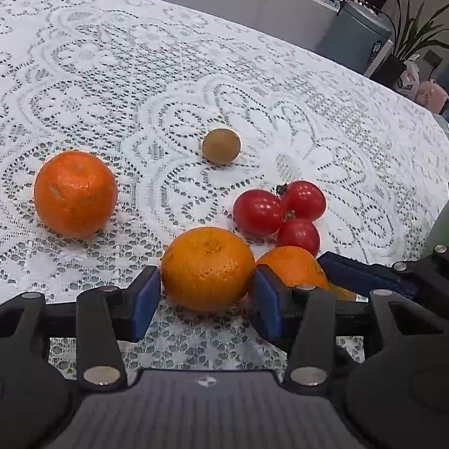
> With only the camera's flash lighting them and equally reflective surfaces, which should I tell someone will look dimmer, the orange at pixel column 207, row 268 or the brown kiwi?
the brown kiwi
> If someone said the brown kiwi is nearer the camera than the orange at pixel column 207, row 268, would they be right or wrong?
wrong
